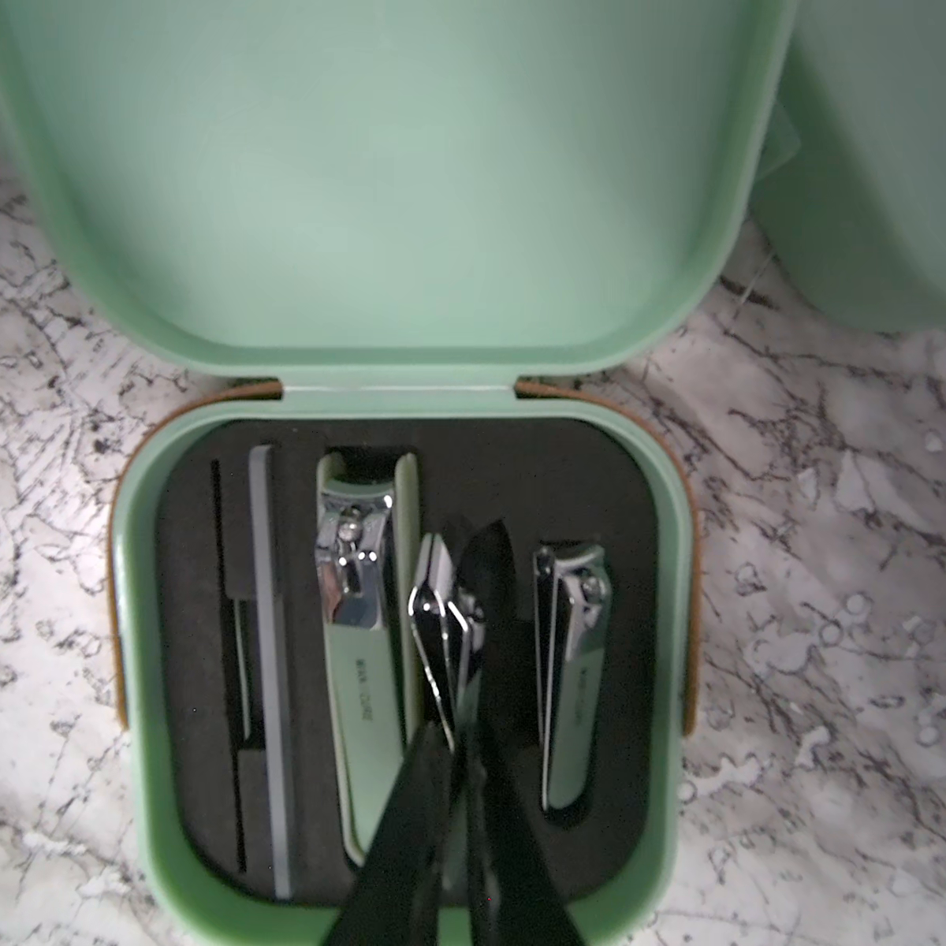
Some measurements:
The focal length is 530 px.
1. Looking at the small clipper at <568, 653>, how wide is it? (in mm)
12 millimetres
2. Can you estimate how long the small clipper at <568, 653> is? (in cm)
I'd say 5.3 centimetres.
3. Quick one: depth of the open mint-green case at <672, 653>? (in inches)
4.0 inches.
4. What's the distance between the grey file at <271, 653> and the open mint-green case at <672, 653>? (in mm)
They're about 79 millimetres apart.
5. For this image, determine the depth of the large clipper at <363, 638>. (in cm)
10.2 centimetres or so.
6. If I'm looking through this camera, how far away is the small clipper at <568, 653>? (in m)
0.099 metres from the camera.
